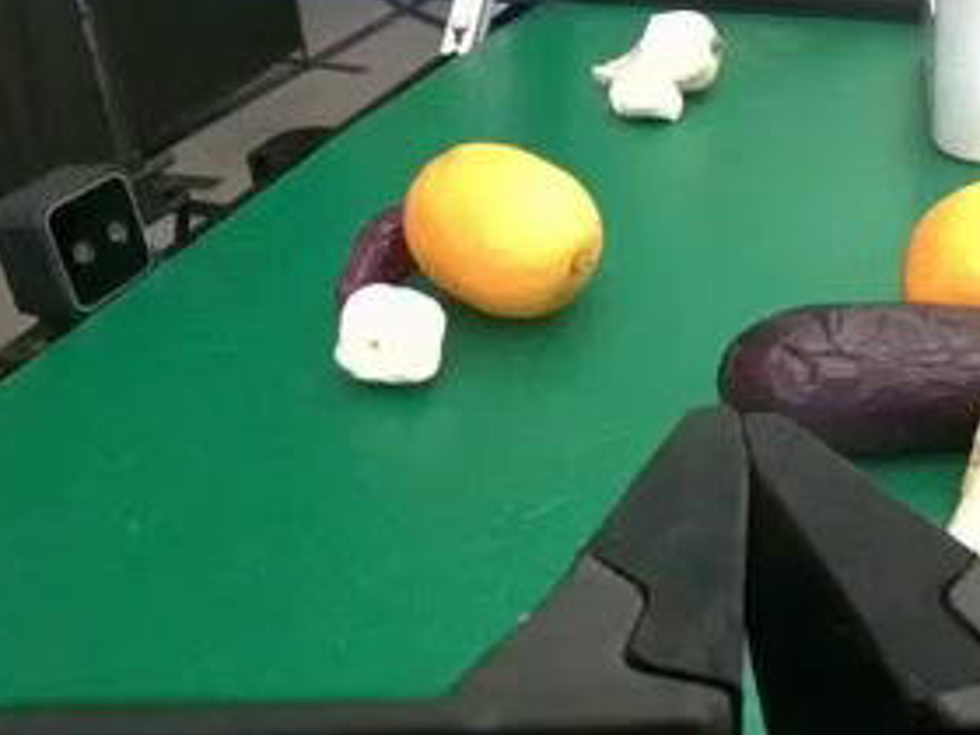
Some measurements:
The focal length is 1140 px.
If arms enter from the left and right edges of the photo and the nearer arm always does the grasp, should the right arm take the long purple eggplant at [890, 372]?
yes
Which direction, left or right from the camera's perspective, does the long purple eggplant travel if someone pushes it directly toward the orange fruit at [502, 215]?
left
